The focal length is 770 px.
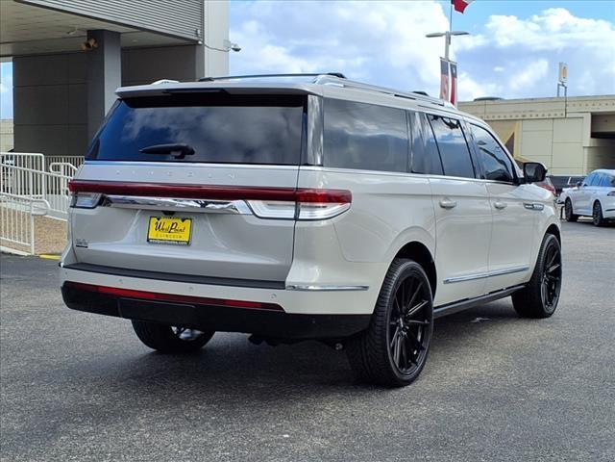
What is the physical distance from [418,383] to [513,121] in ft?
162

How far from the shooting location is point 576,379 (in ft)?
17.8

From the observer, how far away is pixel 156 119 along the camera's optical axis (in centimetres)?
493

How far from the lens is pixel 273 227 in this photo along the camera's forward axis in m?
4.36

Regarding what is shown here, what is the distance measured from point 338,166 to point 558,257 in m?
4.17

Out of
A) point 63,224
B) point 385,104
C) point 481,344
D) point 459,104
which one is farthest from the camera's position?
point 459,104

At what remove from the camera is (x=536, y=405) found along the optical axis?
4828 mm

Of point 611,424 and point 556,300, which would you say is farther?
point 556,300

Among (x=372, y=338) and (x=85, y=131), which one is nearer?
(x=372, y=338)

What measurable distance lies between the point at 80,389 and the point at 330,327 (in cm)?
185

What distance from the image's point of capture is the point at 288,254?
14.3 feet

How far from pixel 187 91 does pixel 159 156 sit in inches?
17.9

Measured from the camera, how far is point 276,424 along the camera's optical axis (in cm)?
443

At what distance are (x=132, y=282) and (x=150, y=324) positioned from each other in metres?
1.24

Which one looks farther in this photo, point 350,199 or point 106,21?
point 106,21

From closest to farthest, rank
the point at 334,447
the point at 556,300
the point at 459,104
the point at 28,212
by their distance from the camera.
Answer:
1. the point at 334,447
2. the point at 556,300
3. the point at 28,212
4. the point at 459,104

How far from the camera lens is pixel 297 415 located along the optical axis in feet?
15.1

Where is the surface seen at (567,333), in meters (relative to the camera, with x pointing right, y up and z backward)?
(2.36, -0.93, -7.01)

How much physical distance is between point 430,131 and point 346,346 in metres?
1.84

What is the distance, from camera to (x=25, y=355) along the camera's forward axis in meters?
6.03

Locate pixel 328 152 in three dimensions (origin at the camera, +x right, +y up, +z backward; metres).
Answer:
(0.12, 0.46, -4.58)

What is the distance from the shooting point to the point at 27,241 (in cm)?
1294

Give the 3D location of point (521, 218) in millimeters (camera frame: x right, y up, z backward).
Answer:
(1934, 117, -6992)
